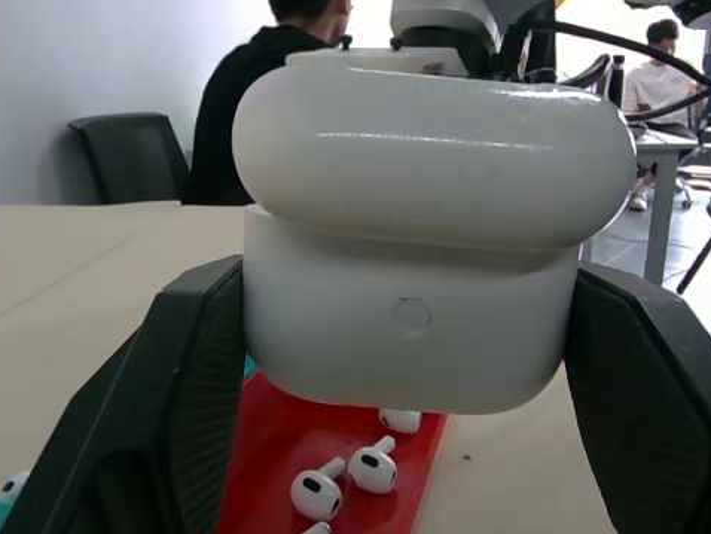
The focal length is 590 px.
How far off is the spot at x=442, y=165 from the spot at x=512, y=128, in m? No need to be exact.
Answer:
0.01m.
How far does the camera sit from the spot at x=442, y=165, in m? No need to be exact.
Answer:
0.07m.
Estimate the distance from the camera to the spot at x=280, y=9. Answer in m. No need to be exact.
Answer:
1.01m.
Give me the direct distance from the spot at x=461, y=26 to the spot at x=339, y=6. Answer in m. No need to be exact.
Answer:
0.83m.
